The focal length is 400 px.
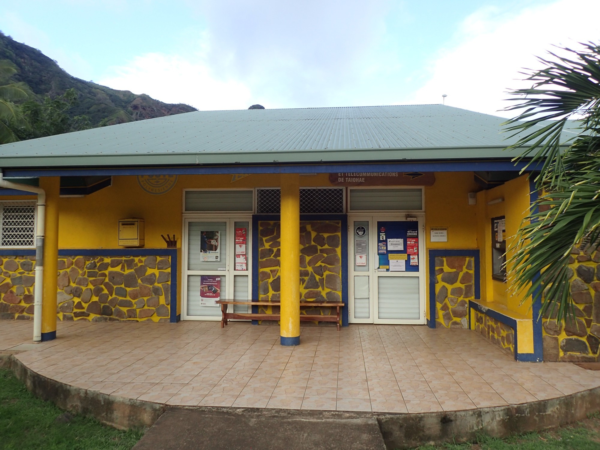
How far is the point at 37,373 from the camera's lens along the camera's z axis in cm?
455

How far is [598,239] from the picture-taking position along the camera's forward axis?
468cm

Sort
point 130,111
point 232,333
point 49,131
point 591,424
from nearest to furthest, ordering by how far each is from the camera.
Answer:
point 591,424 < point 232,333 < point 49,131 < point 130,111

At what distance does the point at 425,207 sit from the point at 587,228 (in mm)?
4131

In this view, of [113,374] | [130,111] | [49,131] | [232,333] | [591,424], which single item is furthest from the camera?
[130,111]

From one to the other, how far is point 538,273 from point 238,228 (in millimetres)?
4726

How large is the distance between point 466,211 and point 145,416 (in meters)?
5.64

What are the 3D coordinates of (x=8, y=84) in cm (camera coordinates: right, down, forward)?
(-1784, -861, 2430)

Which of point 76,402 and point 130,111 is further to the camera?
point 130,111

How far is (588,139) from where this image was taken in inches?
133

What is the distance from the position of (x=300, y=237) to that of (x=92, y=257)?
12.6ft

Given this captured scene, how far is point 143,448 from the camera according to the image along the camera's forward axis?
3.10 meters

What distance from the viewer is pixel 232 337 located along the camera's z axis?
6.22m

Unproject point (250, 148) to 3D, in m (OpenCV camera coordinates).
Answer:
(-0.66, -1.02, 5.33)

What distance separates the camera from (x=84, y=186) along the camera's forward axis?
23.6 ft

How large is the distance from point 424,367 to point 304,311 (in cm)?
264

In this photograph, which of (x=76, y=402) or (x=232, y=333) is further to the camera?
(x=232, y=333)

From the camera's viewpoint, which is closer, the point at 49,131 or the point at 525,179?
the point at 525,179

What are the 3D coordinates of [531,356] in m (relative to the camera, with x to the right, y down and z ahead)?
(2.85, 1.62, 4.90)

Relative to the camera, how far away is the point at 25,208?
7578mm

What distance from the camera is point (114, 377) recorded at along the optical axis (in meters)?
4.42

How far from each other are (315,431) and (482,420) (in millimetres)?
1531

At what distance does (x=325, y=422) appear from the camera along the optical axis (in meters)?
3.43
